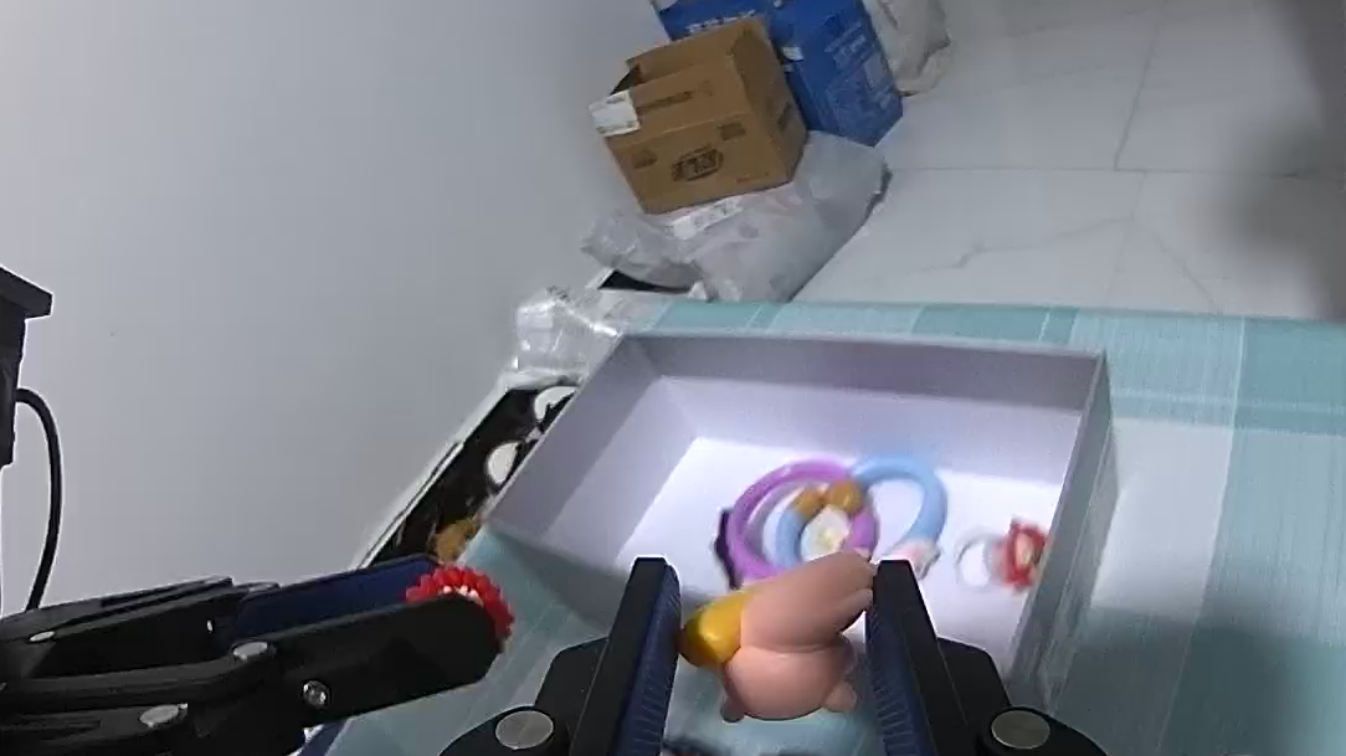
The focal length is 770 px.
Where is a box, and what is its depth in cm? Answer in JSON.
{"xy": [702, 117], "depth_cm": 107.0}
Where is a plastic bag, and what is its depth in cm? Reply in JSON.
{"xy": [750, 246], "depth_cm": 106.1}
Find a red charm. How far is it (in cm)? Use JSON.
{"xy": [446, 582], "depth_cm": 14.3}
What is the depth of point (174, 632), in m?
0.130
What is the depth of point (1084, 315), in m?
0.294
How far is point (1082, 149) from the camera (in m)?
1.127
